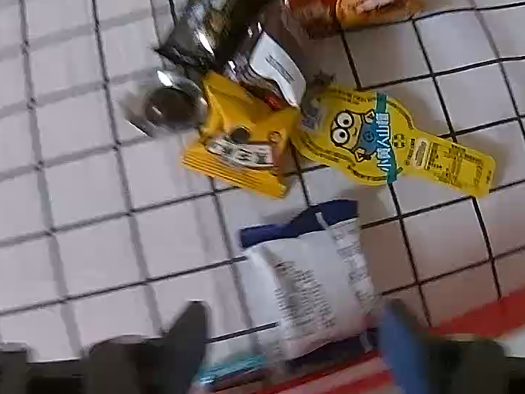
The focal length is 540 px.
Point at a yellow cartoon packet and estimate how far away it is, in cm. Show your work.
Position in the image: (367, 136)
Endpoints: (379, 185), (411, 117)
Apparent span = sqrt((411 - 379)^2 + (185 - 117)^2) = 75 px
True span ≈ 4.3 cm
Depth = focal length * true span / apparent span = 540 * 4.3 / 75 = 31.0 cm
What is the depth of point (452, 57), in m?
0.32
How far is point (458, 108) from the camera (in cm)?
31.4
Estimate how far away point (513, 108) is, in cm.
31.7
